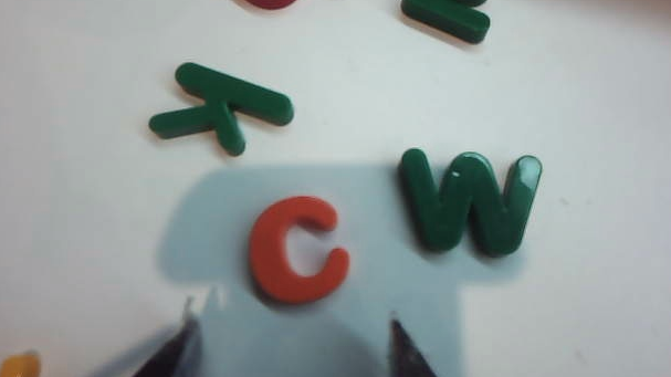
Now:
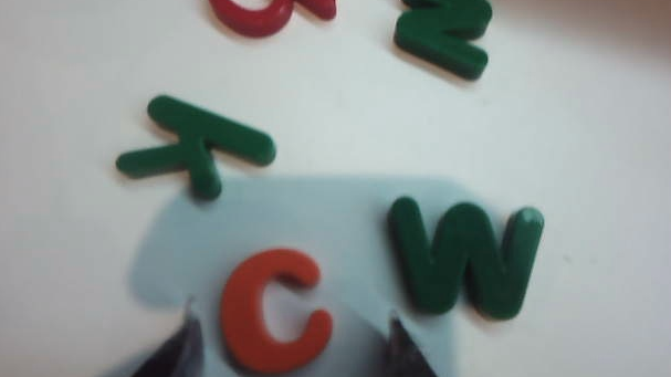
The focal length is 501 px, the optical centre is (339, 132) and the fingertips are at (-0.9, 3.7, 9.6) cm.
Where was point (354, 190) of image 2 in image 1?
[366, 146]
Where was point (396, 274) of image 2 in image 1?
[406, 218]
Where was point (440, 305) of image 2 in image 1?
[447, 243]
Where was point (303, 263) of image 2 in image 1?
[322, 208]
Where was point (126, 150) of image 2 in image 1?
[157, 113]
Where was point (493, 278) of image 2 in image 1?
[495, 217]
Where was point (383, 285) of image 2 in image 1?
[394, 228]
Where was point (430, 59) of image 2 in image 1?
[436, 24]
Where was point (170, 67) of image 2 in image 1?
[193, 38]
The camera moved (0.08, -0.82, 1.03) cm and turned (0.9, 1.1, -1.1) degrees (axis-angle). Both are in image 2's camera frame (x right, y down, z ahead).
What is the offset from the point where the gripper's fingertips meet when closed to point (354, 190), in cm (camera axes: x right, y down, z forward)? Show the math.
Match in image 1: (366, 146)
Lens distortion: small
Corrected for the turn = (366, 146) rotated by (-0.9, -1.1, 1.1) degrees = (356, 154)
Shift in y = 154 - 190 = -36 px
Pixels from centre = 154 - 132 = 22 px
Depth = (focal length × move down - pixels from centre × move ahead) / shift = (501 × (-0.82) - 22 × 1.03) / (-36) = (-410.82 - 22.66) / (-36) = -433.48 / (-36) = 12.0 cm
Right of the camera = (x - centre x) × depth / focal length = (354 - 339) × 12.0 / 501 = 0.4 cm
Down from the camera = (y - centre y) × depth / focal length = (190 - 132) × 12.0 / 501 = 1.4 cm
From the fingertips = (right, down, depth) - fingertips = (0.4, 1.4, 12.0) - (-0.9, 3.7, 9.6) = (1.3, -2.3, 2.4) cm
Between the fingers? no
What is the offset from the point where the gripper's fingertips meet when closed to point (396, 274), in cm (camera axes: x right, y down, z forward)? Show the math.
Match in image 1: (406, 218)
Lens distortion: small
Corrected for the turn = (406, 218) rotated by (-0.9, -1.1, 1.1) degrees = (395, 227)
Shift in y = 227 - 274 = -47 px
Pixels from centre = 227 - 132 = 95 px
Depth = (focal length × move down - pixels from centre × move ahead) / shift = (501 × (-0.82) - 95 × 1.03) / (-47) = (-410.82 - 97.85) / (-47) = -508.67 / (-47) = 10.8 cm
Right of the camera = (x - centre x) × depth / focal length = (396 - 339) × 10.8 / 501 = 1.2 cm
Down from the camera = (y - centre y) × depth / focal length = (274 - 132) × 10.8 / 501 = 3.1 cm
From the fingertips = (right, down, depth) - fingertips = (1.2, 3.1, 10.8) - (-0.9, 3.7, 9.6) = (2.1, -0.6, 1.2) cm
Between the fingers? maybe
